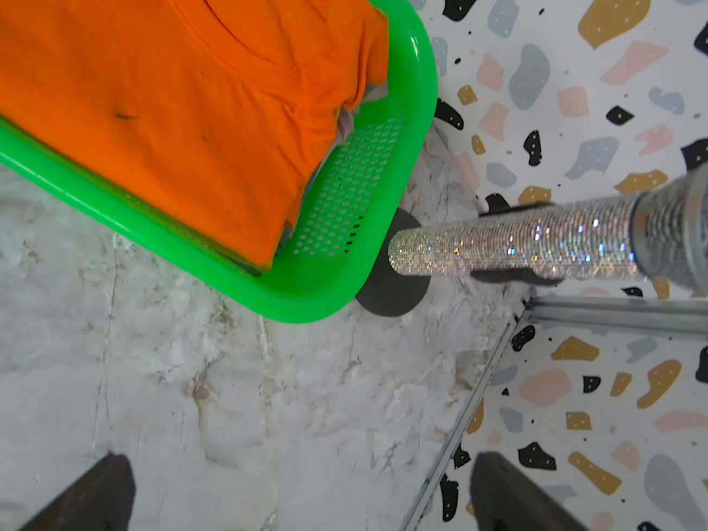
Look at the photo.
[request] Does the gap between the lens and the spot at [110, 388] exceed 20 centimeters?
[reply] yes
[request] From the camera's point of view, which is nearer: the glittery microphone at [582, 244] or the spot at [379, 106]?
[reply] the glittery microphone at [582, 244]
